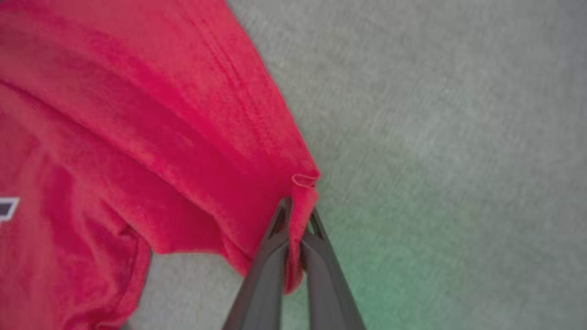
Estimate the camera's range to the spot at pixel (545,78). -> about 129 mm
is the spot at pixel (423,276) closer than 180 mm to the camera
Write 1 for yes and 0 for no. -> 1
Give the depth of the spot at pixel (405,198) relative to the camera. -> about 118 mm
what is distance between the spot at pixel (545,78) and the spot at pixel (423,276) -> about 140 mm
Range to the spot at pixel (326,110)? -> about 118 mm
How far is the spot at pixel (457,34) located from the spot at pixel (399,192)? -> about 99 mm
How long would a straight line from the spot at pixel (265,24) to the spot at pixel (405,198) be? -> about 117 mm
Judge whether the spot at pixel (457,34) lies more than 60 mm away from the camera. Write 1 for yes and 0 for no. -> 1
